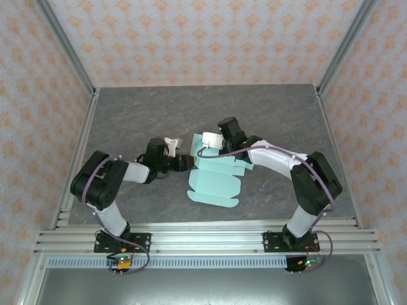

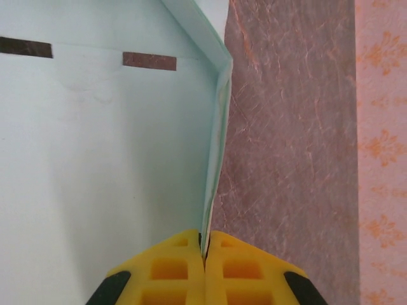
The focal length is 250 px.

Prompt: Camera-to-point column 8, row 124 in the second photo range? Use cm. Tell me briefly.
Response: About 12.3 cm from the camera.

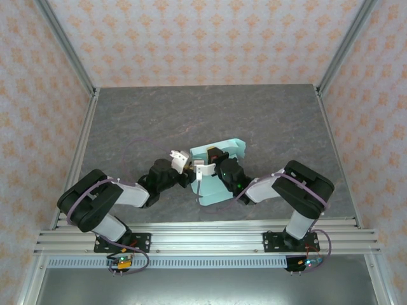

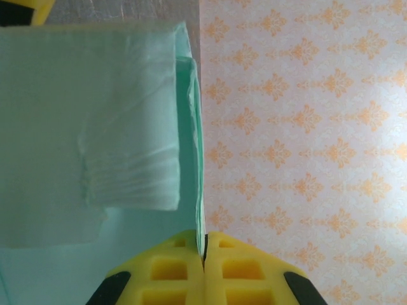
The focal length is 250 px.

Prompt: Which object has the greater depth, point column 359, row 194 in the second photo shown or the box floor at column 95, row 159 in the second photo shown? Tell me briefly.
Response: Point column 359, row 194 in the second photo shown.

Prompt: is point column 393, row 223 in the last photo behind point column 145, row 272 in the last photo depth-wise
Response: Yes

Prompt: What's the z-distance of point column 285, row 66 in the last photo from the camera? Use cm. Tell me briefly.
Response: That's 53.0 cm.

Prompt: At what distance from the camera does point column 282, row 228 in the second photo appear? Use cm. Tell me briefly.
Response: It's roughly 28.8 cm from the lens.

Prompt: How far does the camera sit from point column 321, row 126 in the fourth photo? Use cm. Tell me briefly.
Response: It's 51.2 cm away.

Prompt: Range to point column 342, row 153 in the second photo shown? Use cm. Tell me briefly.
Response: Looks like 37.4 cm.

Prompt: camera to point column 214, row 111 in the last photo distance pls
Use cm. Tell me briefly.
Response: Depth: 56.0 cm.

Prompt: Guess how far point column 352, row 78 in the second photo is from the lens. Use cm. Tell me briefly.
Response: 38.0 cm.

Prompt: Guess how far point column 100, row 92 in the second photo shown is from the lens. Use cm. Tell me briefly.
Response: 15.2 cm or so.

